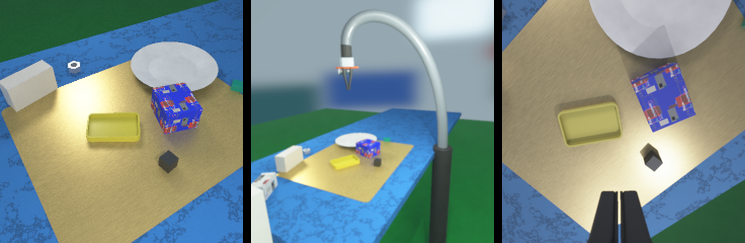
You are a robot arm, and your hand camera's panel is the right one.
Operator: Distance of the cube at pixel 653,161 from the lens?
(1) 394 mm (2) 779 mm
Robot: (1)
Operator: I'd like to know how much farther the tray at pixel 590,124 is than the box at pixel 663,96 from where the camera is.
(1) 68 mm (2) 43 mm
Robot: (1)
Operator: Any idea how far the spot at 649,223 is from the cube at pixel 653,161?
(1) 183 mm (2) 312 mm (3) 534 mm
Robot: (1)
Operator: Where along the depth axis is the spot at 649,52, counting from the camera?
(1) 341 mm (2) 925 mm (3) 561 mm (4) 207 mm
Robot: (1)
